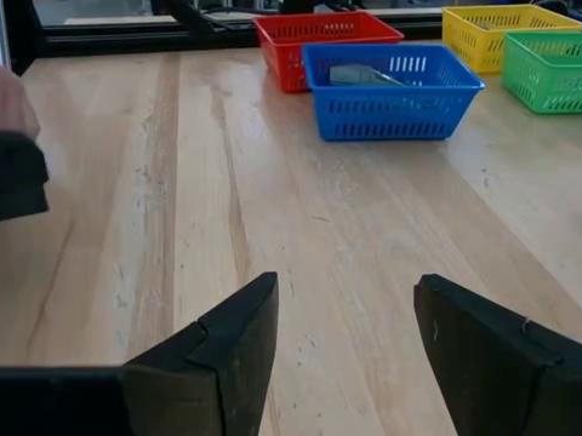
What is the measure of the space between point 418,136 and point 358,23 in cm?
22.8

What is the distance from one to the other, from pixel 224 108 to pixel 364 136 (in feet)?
0.504

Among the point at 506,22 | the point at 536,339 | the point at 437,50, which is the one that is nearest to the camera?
the point at 536,339

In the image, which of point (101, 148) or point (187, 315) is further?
point (101, 148)

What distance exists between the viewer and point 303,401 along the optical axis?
186 mm

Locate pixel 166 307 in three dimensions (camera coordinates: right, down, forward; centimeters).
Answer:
(-7.1, 5.1, 22.8)

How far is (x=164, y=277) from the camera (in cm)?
24.4

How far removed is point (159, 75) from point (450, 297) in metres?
0.481

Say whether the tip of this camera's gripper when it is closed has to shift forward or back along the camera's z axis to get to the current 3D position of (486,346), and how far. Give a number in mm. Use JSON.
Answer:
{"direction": "back", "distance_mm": 38}

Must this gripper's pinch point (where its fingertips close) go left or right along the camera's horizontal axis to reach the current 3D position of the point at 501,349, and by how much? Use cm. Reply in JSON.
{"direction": "right", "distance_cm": 2.1}

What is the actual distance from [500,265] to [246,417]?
0.747ft

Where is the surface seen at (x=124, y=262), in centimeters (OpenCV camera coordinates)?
(-10.5, 2.8, 25.4)

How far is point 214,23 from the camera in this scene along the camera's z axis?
21.35 inches

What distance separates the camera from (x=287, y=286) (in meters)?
0.239

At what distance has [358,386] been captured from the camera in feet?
0.629

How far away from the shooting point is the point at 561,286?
238 mm

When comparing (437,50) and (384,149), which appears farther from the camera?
(437,50)

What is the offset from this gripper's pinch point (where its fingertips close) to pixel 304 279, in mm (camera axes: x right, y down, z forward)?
(-6, 18, 135)

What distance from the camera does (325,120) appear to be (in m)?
0.349

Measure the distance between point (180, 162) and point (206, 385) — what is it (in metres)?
0.305

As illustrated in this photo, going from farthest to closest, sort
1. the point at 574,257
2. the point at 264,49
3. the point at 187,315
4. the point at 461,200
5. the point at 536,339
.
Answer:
1. the point at 264,49
2. the point at 461,200
3. the point at 574,257
4. the point at 187,315
5. the point at 536,339

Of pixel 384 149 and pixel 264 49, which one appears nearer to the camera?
pixel 384 149

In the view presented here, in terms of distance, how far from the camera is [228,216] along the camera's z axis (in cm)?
28.8

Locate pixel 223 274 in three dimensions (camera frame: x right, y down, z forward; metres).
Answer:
(-0.041, 0.035, 0.247)

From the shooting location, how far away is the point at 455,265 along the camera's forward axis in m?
0.251

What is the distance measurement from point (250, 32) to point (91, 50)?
21.0 centimetres

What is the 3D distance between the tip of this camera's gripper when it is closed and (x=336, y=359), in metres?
0.109
